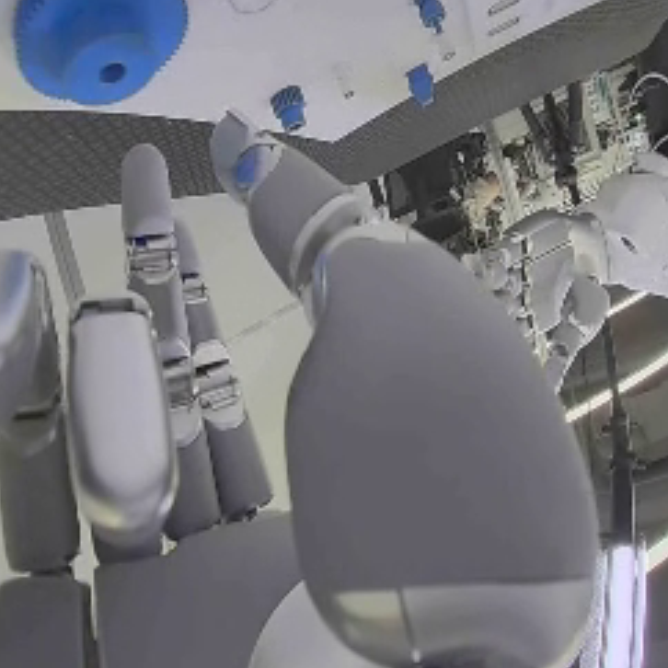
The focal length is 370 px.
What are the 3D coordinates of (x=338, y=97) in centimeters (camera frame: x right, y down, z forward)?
(0.6, -15.6, 28.6)

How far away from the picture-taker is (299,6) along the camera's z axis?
15.1 cm

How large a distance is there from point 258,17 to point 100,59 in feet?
0.276

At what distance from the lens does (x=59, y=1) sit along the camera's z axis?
7.0 centimetres

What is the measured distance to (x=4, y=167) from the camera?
0.517 feet

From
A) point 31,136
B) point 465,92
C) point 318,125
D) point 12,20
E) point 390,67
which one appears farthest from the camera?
point 465,92

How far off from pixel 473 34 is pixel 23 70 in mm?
282

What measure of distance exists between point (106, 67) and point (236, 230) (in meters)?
1.185

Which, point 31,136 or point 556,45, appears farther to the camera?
point 556,45

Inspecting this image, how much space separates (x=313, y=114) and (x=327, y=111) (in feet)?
0.047

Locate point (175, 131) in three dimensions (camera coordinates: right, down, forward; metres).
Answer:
(-0.106, -0.110, 0.223)

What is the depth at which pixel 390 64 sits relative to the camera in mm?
258

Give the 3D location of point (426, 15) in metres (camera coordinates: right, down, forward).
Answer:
(0.056, -0.141, 0.178)

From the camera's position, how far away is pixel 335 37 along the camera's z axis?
19.1cm

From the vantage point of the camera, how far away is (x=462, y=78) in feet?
1.193

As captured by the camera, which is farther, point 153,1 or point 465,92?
point 465,92

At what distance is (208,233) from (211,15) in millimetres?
1113

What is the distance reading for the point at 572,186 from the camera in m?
0.733

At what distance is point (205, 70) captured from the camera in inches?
6.70

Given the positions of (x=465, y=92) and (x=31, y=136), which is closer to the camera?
(x=31, y=136)

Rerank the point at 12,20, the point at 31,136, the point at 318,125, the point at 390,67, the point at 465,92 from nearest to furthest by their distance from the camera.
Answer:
the point at 12,20, the point at 31,136, the point at 390,67, the point at 318,125, the point at 465,92

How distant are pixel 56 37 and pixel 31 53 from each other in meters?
0.011

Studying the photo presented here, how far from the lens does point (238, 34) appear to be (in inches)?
5.97
